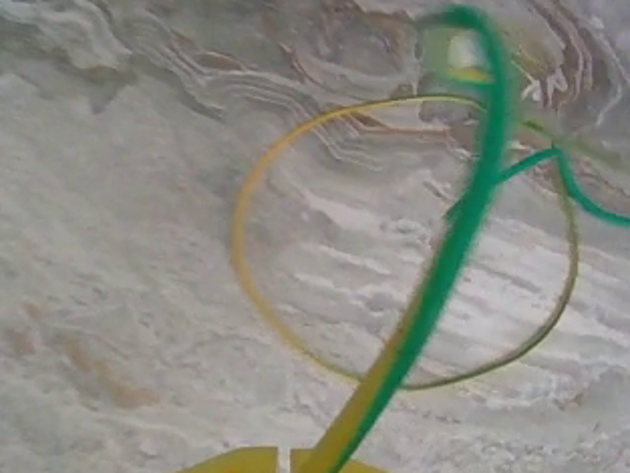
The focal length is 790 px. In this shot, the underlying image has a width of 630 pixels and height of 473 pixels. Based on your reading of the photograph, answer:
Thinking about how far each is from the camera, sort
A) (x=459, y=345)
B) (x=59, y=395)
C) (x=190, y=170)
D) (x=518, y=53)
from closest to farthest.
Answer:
(x=59, y=395) → (x=190, y=170) → (x=459, y=345) → (x=518, y=53)

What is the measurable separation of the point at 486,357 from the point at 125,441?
12.1 centimetres

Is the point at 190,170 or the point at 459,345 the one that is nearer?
the point at 190,170

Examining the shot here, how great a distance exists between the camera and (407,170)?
0.270 m

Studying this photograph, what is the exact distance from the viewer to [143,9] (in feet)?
0.811

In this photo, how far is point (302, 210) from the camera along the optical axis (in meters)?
0.256

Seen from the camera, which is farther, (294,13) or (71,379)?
(294,13)

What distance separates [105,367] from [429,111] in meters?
0.138

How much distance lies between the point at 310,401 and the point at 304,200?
0.064 meters

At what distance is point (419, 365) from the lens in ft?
0.860

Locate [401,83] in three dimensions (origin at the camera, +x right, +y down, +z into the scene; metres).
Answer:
(0.030, -0.053, 0.273)

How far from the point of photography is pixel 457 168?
27.7 centimetres

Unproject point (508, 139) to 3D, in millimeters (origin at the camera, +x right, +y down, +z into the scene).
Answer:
(68, -35, 283)

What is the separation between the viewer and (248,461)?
0.286 feet

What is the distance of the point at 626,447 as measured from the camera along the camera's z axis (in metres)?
0.283

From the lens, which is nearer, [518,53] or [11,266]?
[11,266]

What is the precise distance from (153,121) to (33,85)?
3.8cm

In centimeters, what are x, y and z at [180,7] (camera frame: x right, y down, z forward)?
(-4.4, -7.5, 25.1)

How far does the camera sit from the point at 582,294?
0.938 ft

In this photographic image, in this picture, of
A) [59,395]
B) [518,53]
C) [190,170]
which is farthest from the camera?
[518,53]

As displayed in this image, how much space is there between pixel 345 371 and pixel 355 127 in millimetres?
80

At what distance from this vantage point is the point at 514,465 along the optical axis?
268 millimetres

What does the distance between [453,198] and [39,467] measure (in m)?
0.157
